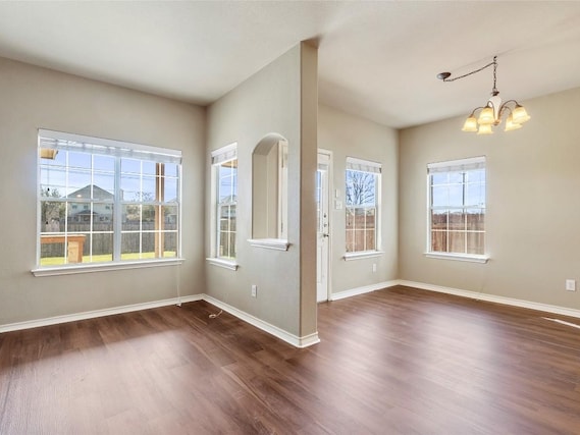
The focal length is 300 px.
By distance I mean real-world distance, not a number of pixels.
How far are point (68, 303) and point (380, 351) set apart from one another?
11.5ft

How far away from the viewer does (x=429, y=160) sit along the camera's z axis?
16.9ft

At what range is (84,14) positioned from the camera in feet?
8.36

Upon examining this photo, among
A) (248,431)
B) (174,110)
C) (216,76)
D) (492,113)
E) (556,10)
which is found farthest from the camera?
(174,110)

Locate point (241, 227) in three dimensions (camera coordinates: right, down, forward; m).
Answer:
(-0.60, 0.13, 3.80)

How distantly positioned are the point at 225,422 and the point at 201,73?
3.42 metres

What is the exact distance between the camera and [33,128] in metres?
3.42

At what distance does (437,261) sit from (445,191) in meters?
1.21

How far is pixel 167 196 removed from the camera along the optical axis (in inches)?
173

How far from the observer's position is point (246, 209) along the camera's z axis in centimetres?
372

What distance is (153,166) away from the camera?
429 centimetres

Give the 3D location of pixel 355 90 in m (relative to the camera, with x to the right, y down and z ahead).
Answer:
(0.86, -1.66, 3.88)

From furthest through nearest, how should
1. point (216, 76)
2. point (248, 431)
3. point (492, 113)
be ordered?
point (216, 76)
point (492, 113)
point (248, 431)

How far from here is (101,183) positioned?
3913 mm

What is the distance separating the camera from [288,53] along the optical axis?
299 centimetres

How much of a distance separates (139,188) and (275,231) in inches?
78.1

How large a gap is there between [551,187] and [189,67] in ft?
15.7

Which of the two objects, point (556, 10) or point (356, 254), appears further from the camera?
point (356, 254)

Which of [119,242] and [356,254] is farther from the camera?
[356,254]

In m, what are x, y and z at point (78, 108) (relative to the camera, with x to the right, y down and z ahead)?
(-2.47, -1.28, 3.66)

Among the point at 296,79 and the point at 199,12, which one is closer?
the point at 199,12

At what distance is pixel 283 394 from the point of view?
206cm

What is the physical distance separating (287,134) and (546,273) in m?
3.88
